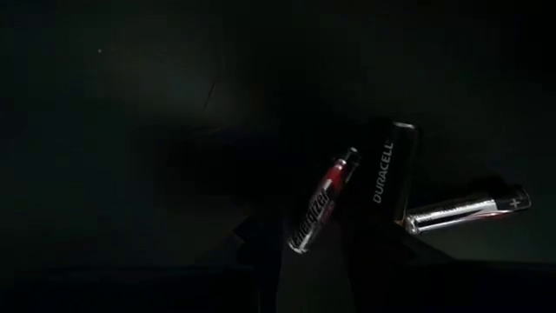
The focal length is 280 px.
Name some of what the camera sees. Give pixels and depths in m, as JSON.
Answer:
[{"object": "Duracell battery", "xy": [387, 174], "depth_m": 0.100}, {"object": "red-and-black battery", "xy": [320, 205], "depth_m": 0.102}, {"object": "silver battery", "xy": [460, 209], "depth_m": 0.104}]

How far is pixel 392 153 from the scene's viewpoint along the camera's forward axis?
0.324ft

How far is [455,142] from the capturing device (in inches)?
4.10

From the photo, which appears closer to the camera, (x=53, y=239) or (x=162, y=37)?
(x=162, y=37)

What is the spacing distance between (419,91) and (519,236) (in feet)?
0.241

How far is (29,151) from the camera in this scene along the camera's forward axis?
109 millimetres

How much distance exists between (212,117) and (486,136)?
10.1 centimetres

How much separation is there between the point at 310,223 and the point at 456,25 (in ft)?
0.278

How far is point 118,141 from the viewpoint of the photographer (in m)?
0.107

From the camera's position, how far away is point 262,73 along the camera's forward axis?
10.0cm

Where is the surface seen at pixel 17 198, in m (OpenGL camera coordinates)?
(-0.107, -0.017, -0.114)

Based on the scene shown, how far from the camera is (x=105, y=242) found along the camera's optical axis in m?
0.118

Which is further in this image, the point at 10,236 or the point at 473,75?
the point at 10,236

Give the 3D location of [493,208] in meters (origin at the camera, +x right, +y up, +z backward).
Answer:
(0.078, -0.018, -0.103)

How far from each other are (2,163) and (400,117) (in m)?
0.154

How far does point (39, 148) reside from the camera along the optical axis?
0.357 ft

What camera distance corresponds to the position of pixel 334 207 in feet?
0.342
